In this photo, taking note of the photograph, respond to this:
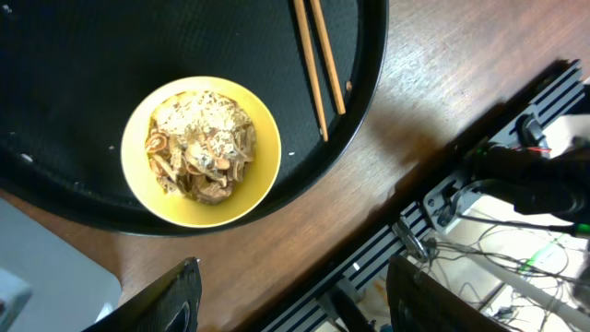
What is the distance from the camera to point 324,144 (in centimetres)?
31.9

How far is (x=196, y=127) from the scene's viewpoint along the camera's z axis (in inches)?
9.94

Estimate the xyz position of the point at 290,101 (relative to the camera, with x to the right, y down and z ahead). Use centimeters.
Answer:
(-0.5, -6.4, 29.5)

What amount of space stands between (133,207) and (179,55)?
5.53 inches

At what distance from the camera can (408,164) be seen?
1.232ft

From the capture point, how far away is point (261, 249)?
334 millimetres

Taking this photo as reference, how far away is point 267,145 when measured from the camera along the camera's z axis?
263 mm

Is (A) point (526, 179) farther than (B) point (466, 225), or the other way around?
(B) point (466, 225)

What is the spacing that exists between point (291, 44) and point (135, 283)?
0.909 ft

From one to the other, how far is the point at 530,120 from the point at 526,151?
73mm

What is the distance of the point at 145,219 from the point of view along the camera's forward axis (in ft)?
0.881

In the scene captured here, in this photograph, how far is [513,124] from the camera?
1.252 feet

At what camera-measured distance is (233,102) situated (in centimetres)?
25.9

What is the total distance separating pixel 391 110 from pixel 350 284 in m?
0.214

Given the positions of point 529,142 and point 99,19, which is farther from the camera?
point 529,142

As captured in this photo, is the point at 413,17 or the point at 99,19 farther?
the point at 413,17

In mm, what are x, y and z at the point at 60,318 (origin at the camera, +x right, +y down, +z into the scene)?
(-165, 106, 207)

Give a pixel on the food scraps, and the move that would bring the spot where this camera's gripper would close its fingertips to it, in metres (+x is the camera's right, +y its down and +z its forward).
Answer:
(200, 138), offset (-0.080, -0.057, 0.159)
